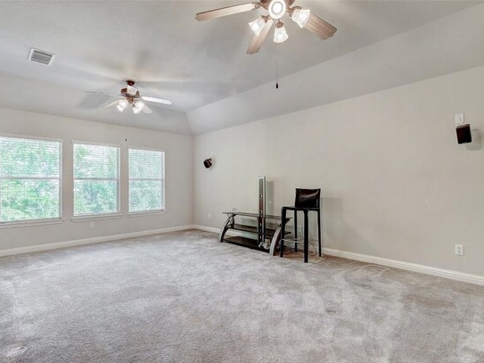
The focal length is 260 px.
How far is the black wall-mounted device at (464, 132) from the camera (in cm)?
314.5
